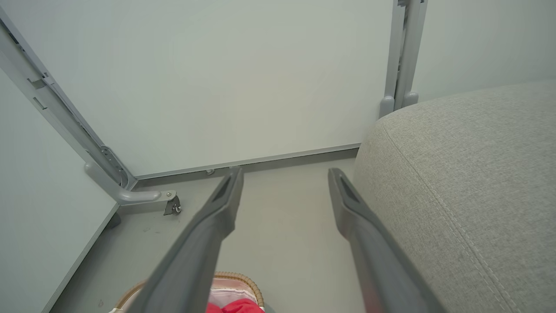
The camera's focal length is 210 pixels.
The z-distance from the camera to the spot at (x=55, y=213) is 53.0 cm.
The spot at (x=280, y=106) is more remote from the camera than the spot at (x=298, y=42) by 10.9 cm.
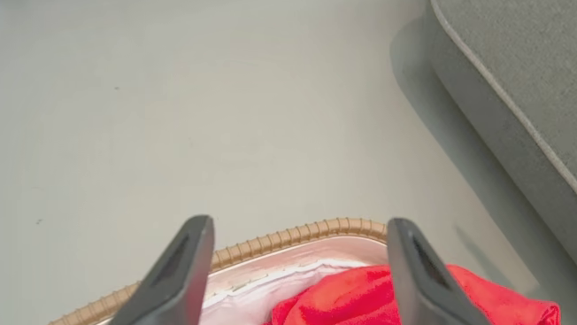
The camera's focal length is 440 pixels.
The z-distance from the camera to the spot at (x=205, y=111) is 48.2 cm.
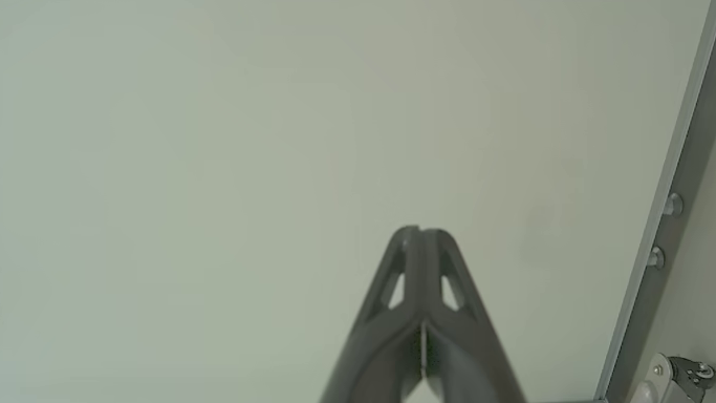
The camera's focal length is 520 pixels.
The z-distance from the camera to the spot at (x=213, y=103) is 63.0 cm.
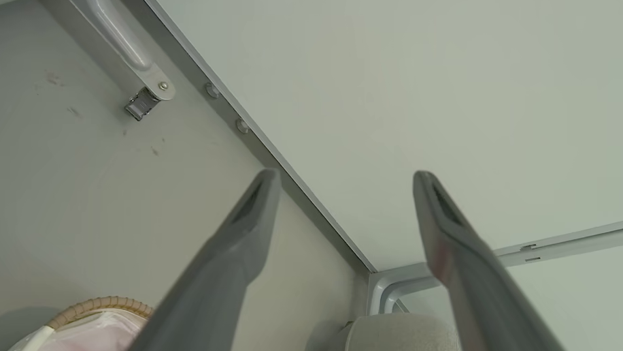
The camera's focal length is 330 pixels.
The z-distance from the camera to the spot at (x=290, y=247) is 80.5 cm.
